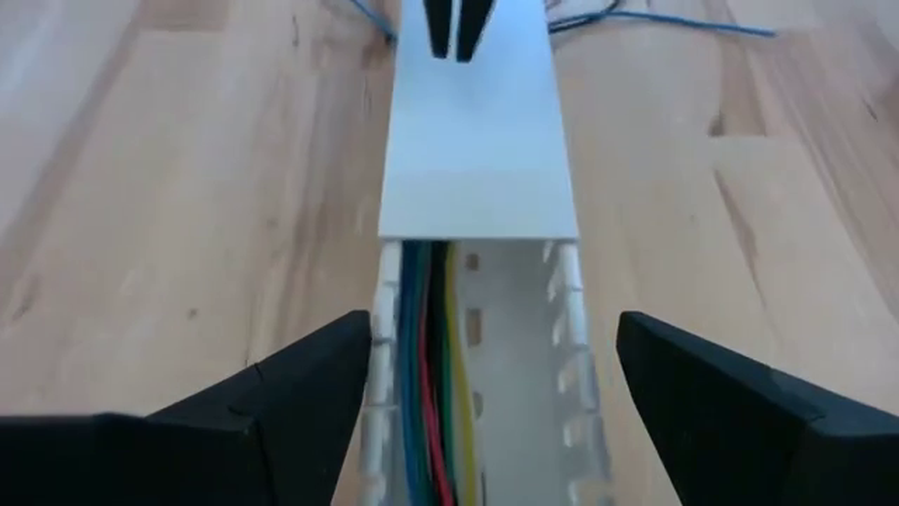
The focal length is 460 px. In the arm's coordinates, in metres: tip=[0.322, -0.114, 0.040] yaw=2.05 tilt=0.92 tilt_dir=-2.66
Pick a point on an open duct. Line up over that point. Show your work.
Open duct: pixel (554, 408)
Spot straight below the gripper: (486, 388)
Error right in the image ≈ 0.022 m
Error up in the image ≈ -0.006 m
Image right, in the arm's axes = (cos(yaw), sin(yaw)) = (cos(2.05), sin(2.05)) = (-0.461, 0.887)
Image up, in the arm's axes = (-sin(yaw), cos(yaw)) = (-0.887, -0.461)
Move = error right × image right + error up × image up = 0.022 × (-0.461, 0.887) + (-0.006) × (-0.887, -0.461) = (-0.005, 0.022) m
New position = tip + move = (0.322, -0.114) + (-0.005, 0.022) = (0.317, -0.092) m
Length of the move = √((-0.005)² + 0.022²) = 0.023 m
Lined up before moving (within 0.02 m)? 0.023 ≥ 0.02, so no
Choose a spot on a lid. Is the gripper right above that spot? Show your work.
Lid: pixel (475, 155)
Spot straight below the gripper: (486, 388)
Error right in the image ≈ -0.004 m
Error up in the image ≈ 0.048 m
Image right, in the arm's axes = (cos(yaw), sin(yaw)) = (cos(2.05), sin(2.05)) = (-0.461, 0.887)
Image up, in the arm's axes = (-sin(yaw), cos(yaw)) = (-0.887, -0.461)
Move = error right × image right + error up × image up = -0.004 × (-0.461, 0.887) + 0.048 × (-0.887, -0.461) = (-0.041, -0.026) m
New position = tip + move = (0.322, -0.114) + (-0.041, -0.026) = (0.281, -0.140) m
Length of the move = √((-0.041)² + (-0.026)²) = 0.049 m
Lined up (within 0.02 m)? 0.049 ≥ 0.02, so no
